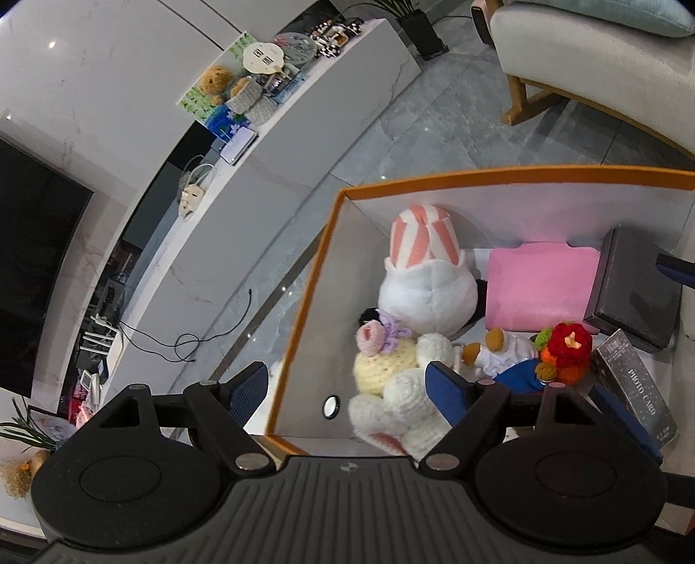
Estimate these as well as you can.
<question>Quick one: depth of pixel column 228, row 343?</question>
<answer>The depth is 1184 mm.</answer>
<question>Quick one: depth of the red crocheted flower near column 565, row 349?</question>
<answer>The depth is 175 mm.</answer>
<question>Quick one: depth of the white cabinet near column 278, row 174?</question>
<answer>The depth is 1108 mm.</answer>
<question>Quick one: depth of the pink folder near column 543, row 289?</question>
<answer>The depth is 222 mm.</answer>
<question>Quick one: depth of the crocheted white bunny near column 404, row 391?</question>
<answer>The depth is 193 mm.</answer>
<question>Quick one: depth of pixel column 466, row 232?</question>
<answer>The depth is 271 mm.</answer>
